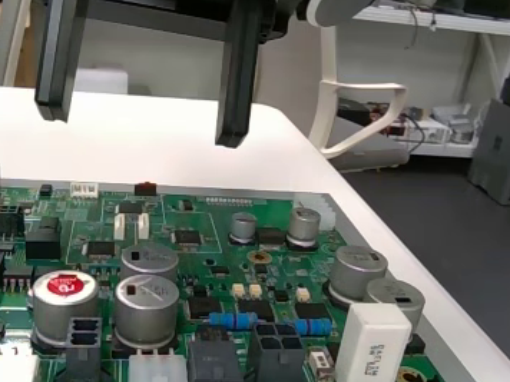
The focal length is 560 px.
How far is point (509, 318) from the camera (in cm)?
214.6
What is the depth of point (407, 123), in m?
3.494
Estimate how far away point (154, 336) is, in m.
0.158
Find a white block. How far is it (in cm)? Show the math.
Pixel: (371, 352)
Edge pixels: (341, 344), (401, 358)
Apparent size = √((401 - 341)² + (358 - 344)²) = 62 px
Actual size ≈ 1.6 cm
Depth = focal length · actual size / apparent size = 560 · 1.6 / 62 = 14.5 cm
